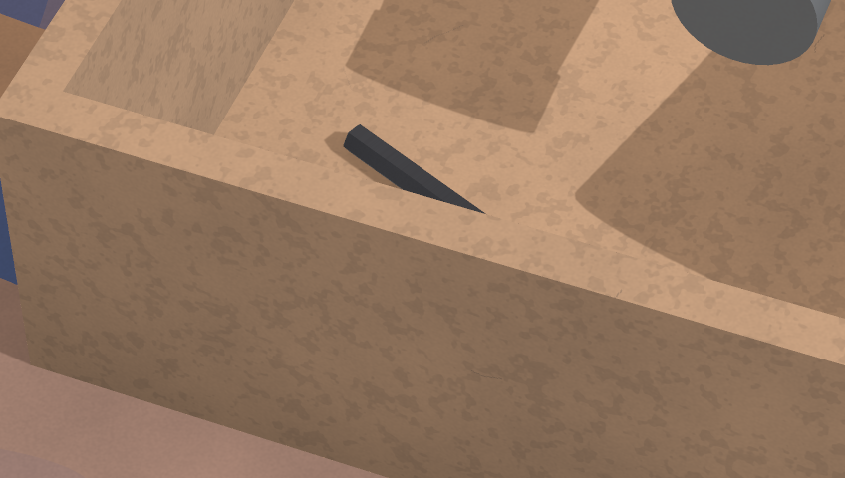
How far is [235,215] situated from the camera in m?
0.590

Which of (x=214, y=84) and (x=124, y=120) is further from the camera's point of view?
(x=214, y=84)

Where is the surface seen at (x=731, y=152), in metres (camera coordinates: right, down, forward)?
(0.066, -0.018, 0.686)

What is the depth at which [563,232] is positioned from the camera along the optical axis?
67.1cm

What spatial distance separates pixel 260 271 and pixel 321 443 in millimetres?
49

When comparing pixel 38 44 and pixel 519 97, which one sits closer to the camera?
pixel 38 44

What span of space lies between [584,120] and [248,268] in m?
0.118

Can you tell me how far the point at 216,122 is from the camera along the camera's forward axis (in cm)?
69.0

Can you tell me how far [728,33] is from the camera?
0.629 meters

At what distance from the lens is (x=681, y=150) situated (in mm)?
686

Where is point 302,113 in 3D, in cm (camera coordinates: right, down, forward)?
(-2.6, -2.7, 69.4)

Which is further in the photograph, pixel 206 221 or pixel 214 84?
pixel 214 84

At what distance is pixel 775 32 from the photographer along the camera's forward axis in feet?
2.048

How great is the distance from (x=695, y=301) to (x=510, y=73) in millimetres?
147

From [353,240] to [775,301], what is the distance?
0.255 feet

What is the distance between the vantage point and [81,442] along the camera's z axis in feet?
2.100

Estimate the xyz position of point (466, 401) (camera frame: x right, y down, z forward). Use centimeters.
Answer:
(0.8, 3.1, 60.5)

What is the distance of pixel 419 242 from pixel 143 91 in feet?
0.299

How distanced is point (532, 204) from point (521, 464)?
8.1cm

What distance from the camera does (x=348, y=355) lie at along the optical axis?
0.609 m

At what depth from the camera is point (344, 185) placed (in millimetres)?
584
